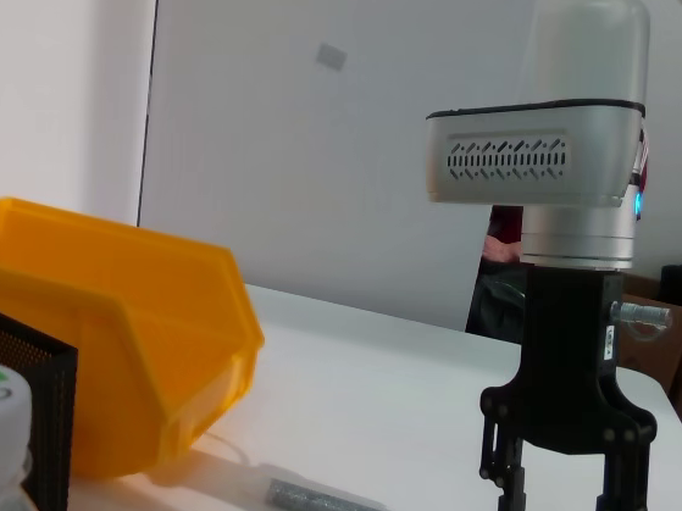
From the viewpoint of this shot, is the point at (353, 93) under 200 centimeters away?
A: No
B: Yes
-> B
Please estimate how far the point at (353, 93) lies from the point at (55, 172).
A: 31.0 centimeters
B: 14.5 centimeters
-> A
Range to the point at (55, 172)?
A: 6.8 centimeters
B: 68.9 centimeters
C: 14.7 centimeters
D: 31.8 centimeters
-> B
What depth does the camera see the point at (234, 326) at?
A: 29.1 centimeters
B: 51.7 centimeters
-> B
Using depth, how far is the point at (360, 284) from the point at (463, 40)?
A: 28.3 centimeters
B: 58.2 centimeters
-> A
